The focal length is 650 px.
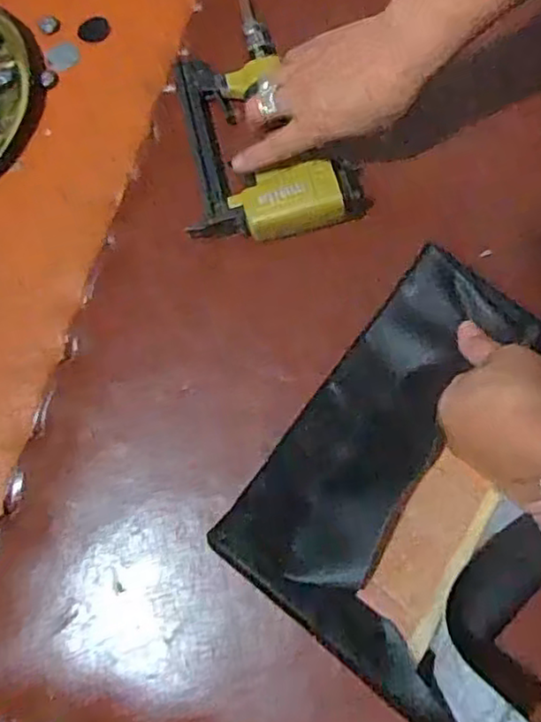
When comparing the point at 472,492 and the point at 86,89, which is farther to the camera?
the point at 86,89

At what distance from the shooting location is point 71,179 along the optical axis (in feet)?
1.87

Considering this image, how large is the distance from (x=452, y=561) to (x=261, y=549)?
0.431ft

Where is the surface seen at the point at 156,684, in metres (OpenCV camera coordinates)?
(-0.076, 0.207, 0.478)

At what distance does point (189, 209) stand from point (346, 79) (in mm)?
196

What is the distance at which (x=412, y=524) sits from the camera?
467mm

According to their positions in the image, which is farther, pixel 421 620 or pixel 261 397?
pixel 261 397

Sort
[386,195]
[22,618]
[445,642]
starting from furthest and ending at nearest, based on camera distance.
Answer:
1. [386,195]
2. [22,618]
3. [445,642]

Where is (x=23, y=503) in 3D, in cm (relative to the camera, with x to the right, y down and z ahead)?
(-18.6, 10.1, 51.4)

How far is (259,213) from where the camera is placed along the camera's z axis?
0.52 m

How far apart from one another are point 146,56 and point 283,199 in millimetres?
236

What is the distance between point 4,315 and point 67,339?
2.20 inches

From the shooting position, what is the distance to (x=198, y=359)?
0.53m

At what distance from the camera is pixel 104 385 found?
0.53 m

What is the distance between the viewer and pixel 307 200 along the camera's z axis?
0.51 metres

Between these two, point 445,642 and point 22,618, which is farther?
point 22,618

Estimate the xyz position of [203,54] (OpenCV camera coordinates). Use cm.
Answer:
(-6.7, -30.5, 60.0)

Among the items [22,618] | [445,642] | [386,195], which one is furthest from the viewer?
[386,195]

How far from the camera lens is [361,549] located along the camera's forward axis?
0.45 m

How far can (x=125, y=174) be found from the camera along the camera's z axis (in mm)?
580

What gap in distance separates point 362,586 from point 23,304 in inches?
13.30

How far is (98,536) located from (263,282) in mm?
229

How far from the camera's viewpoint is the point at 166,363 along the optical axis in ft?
1.75
